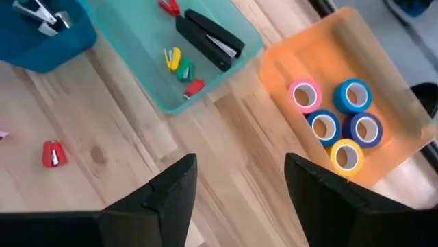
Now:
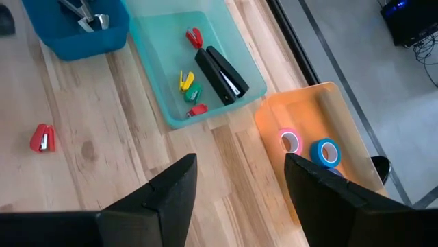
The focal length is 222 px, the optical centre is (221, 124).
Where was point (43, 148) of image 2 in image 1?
[55, 163]
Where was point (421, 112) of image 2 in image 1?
out of view
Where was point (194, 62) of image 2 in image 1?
[177, 34]
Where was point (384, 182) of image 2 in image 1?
[433, 115]
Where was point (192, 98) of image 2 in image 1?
[185, 76]
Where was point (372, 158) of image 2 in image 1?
[413, 88]
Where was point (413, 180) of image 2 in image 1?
out of view
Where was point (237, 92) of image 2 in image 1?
[233, 53]
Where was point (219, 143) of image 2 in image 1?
[225, 115]
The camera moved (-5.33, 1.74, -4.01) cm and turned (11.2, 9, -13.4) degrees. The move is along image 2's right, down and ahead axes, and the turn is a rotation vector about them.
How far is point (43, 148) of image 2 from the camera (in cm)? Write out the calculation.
Same point in image 1: (55, 163)
Lens distortion: small
Without the rotation = (55, 163) rotated by (-11.2, -9, 13.4) degrees = (-27, 166)
Shift in x = -27 - 43 = -70 px
Pixels from centre = -27 - 221 = -248 px
Depth = (focal length × move right - pixels from centre × move ahead) / shift = (222 × (-5.33) - (-248) × (-4.01)) / (-70) = (-1183.26 - 994.48) / (-70) = -2177.74 / (-70) = 31.1 cm
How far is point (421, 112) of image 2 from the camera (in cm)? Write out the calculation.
Same point in image 1: out of view, so can't triangulate
Estimated depth ≈ 212.6 cm
